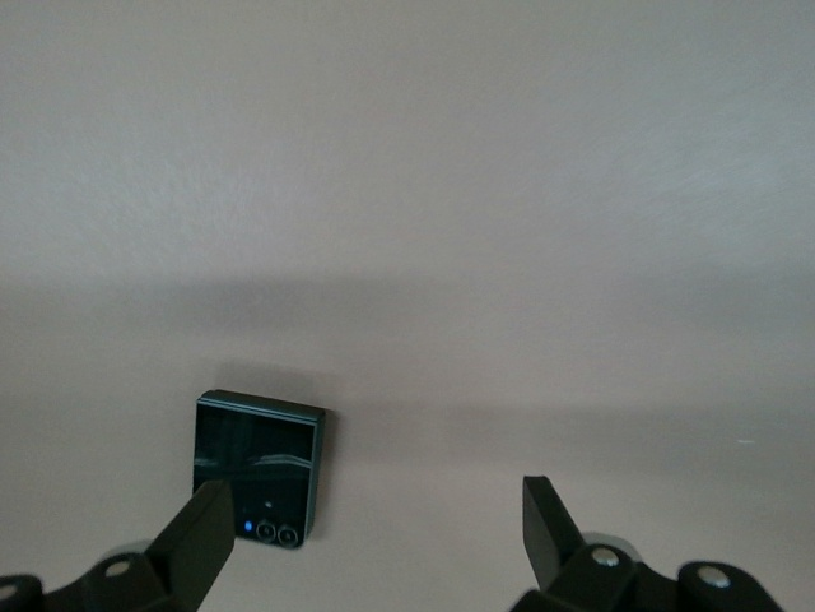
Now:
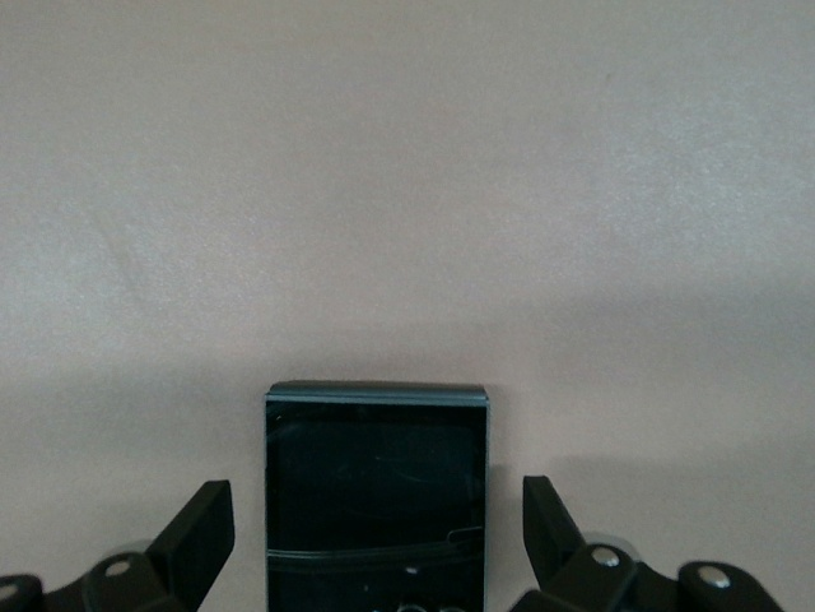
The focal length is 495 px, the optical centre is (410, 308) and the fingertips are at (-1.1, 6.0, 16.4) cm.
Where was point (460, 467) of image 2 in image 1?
[298, 453]
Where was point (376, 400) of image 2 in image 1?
[259, 413]
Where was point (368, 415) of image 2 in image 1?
[254, 419]
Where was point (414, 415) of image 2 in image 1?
[278, 423]
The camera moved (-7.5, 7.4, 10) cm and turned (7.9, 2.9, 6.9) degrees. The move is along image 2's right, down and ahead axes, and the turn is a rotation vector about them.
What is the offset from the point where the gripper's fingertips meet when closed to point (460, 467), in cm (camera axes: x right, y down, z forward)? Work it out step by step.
Match in image 1: (298, 453)
Lens distortion: small
With the camera's turn undone = (298, 453) rotated by (-7.9, -2.9, -6.9) degrees = (288, 548)
Parallax in x = 288 - 460 = -172 px
Pixels from centre = 288 - 410 = -122 px
Depth = (focal length × move right - pixels from centre × move ahead) / parallax = (495 × (-7.5) - (-122) × 10) / (-172) = (-3712.5 - (-1220)) / (-172) = -2492.5 / (-172) = 14.5 cm
Right of the camera = (x - centre x) × depth / focal length = (460 - 410) × 14.5 / 495 = 1.5 cm
Down from the camera = (y - centre y) × depth / focal length = (467 - 308) × 14.5 / 495 = 4.7 cm
Offset = (right, down, depth) - fingertips = (1.5, 4.7, 14.5) - (-1.1, 6.0, 16.4) = (2.6, -1.3, -1.9) cm
Would the fingertips close on that exact spot? maybe
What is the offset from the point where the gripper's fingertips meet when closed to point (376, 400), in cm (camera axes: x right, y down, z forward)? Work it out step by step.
Match in image 1: (259, 413)
Lens distortion: small
With the camera's turn undone = (259, 413) rotated by (-7.9, -2.9, -6.9) degrees = (243, 510)
Parallax in x = 243 - 376 = -133 px
Pixels from centre = 243 - 410 = -167 px
Depth = (focal length × move right - pixels from centre × move ahead) / parallax = (495 × (-7.5) - (-167) × 10) / (-133) = (-3712.5 - (-1670)) / (-133) = -2042.5 / (-133) = 15.4 cm
Right of the camera = (x - centre x) × depth / focal length = (376 - 410) × 15.4 / 495 = -1.1 cm
Down from the camera = (y - centre y) × depth / focal length = (400 - 308) × 15.4 / 495 = 2.9 cm
Offset = (right, down, depth) - fingertips = (-1.1, 2.9, 15.4) - (-1.1, 6.0, 16.4) = (0.0, -3.1, -1.0) cm
Would the fingertips close on that exact spot? no
